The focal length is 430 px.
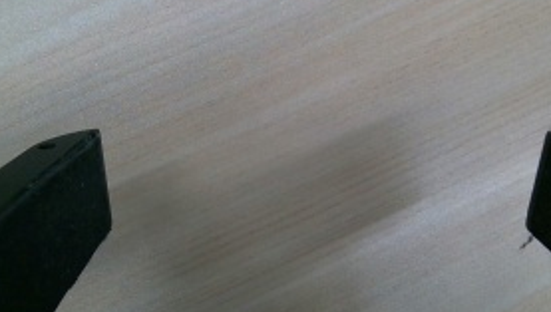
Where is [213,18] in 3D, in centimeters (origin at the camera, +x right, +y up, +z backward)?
(-1.7, 3.7, -11.7)

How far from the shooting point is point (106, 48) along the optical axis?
0.11 metres

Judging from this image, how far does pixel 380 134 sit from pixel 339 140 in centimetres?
1.2

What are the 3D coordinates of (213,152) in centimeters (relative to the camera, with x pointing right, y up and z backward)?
(-1.7, 0.1, -11.8)

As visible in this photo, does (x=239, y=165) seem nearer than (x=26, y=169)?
No

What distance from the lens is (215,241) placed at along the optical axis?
0.12 metres

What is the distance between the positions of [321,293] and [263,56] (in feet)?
0.22

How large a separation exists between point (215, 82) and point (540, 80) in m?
0.10

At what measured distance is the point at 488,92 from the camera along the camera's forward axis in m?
0.13

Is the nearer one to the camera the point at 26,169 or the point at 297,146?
the point at 26,169

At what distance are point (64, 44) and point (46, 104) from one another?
1.6 centimetres

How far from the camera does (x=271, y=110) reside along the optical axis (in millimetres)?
119

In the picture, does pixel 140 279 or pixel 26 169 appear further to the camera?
pixel 140 279

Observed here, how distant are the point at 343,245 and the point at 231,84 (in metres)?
0.06

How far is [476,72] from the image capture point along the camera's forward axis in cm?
12.6

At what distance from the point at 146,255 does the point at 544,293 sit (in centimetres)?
11.8

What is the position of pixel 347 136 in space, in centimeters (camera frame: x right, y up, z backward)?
(2.0, 0.6, -12.2)

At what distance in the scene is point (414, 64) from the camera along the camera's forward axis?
12.4cm

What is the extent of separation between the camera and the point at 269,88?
0.12 m

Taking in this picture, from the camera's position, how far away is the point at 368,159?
0.403 ft

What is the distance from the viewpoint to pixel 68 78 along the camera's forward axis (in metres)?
0.11
